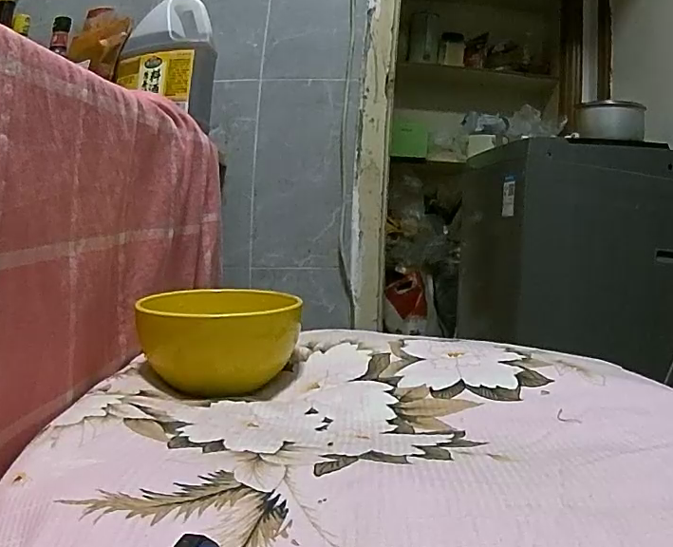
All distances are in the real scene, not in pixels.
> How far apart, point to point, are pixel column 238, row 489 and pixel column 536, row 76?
Just about 2.159 m.
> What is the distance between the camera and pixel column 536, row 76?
Pixel column 536, row 76 sits about 2.064 m away.
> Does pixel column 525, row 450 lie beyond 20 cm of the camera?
Yes
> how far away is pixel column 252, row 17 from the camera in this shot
Its depth is about 0.867 m.
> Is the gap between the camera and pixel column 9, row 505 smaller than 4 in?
No
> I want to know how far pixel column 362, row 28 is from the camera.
Somewhere near 0.872 m.
